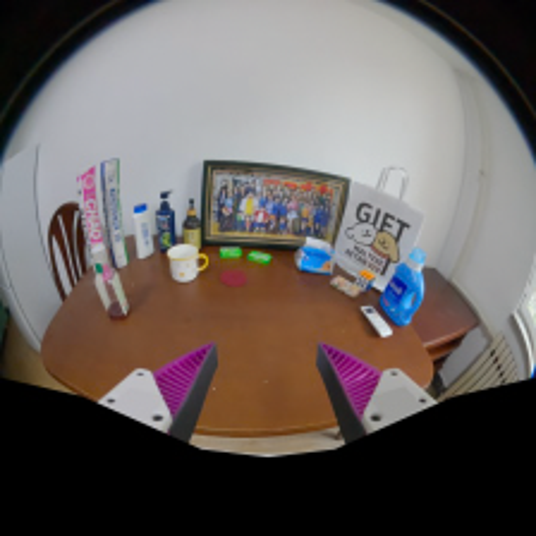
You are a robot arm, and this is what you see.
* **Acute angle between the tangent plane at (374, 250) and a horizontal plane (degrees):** 88 degrees
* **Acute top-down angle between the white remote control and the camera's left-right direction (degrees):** 77 degrees
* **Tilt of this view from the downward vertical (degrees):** 58 degrees
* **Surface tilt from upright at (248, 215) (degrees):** 11 degrees
